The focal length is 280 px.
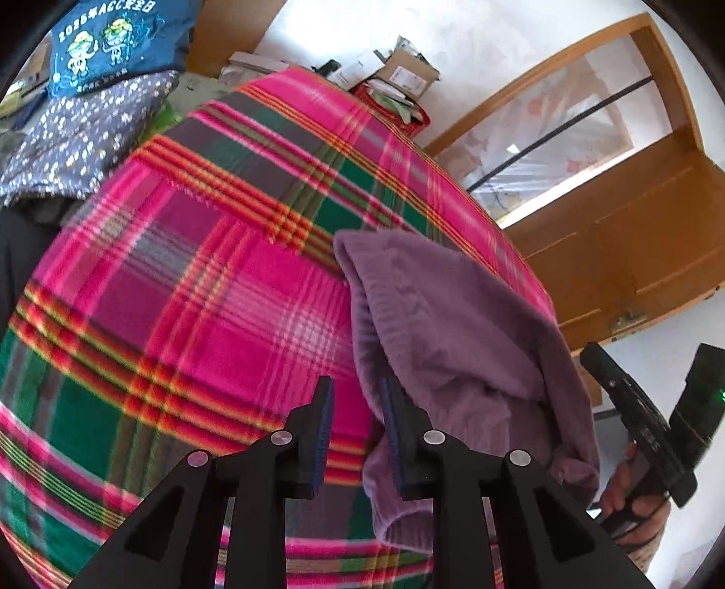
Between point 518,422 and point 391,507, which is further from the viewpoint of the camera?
point 518,422

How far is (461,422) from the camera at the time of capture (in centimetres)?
17.3

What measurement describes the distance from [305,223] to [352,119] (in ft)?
0.69

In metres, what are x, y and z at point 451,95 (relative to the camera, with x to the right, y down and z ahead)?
(0.385, -0.922, 0.894)

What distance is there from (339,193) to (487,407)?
215 millimetres

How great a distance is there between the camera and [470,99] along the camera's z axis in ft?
2.92

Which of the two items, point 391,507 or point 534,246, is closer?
point 391,507

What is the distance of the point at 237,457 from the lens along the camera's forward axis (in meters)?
0.07

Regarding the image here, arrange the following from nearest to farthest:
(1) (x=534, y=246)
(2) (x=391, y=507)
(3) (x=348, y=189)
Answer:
(2) (x=391, y=507)
(3) (x=348, y=189)
(1) (x=534, y=246)

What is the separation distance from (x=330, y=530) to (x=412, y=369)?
115mm

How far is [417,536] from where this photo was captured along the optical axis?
131 mm

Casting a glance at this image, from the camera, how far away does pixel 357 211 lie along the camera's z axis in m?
0.23

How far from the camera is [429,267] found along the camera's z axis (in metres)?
0.23

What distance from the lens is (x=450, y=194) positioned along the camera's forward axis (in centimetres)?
38.7

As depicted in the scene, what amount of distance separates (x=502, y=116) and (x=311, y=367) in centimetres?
162.5

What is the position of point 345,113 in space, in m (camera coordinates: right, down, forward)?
(-0.020, -0.253, 0.295)

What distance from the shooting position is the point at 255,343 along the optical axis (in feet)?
0.47

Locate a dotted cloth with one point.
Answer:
(86, 131)
